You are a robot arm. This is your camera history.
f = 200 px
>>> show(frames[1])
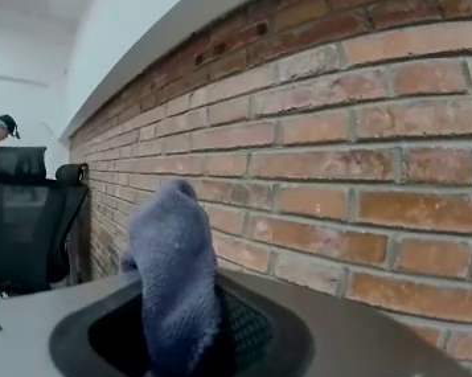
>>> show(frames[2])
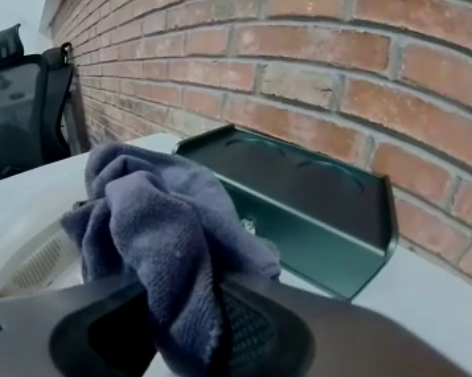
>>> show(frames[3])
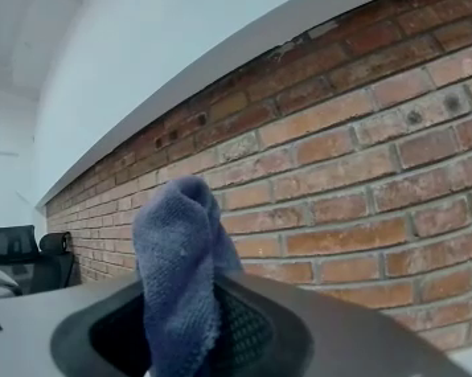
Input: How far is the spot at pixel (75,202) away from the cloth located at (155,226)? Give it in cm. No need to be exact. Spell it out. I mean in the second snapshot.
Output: twenty-four centimetres
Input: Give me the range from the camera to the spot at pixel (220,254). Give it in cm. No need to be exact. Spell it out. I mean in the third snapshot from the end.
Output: forty-three centimetres
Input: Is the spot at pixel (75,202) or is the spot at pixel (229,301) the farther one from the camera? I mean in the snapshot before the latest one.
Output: the spot at pixel (75,202)
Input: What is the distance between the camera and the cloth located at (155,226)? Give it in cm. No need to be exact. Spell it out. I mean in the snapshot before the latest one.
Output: eight centimetres
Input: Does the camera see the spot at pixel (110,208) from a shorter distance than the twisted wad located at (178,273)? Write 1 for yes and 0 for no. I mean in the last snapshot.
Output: 0
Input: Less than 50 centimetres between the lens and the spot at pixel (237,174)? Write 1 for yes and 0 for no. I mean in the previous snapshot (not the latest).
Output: 1
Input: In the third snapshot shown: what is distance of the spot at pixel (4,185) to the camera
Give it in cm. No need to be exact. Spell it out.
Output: one hundred forty centimetres
